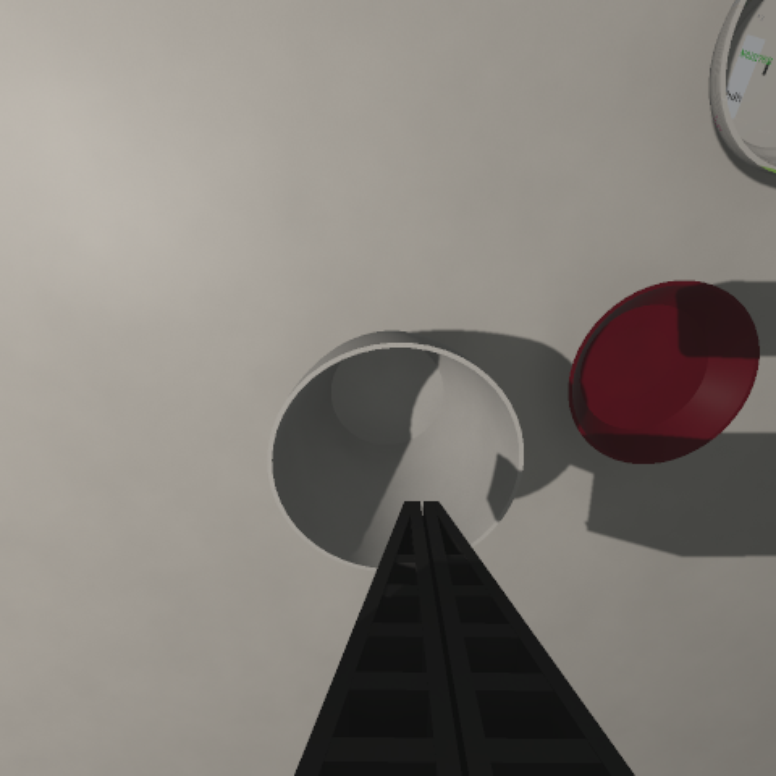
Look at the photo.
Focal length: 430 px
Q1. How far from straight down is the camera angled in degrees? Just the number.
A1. 19

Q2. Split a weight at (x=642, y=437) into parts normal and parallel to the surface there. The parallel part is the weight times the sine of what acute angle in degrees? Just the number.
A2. 53

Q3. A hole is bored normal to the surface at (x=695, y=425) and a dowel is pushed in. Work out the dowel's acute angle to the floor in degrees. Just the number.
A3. 35

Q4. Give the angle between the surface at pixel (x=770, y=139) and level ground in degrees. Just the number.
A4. 3

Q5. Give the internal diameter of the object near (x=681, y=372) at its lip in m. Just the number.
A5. 0.09

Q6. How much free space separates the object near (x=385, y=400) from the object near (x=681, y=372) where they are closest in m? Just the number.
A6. 0.05

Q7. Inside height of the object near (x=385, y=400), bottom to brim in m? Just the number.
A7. 0.08

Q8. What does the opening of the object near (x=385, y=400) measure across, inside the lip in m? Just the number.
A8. 0.08

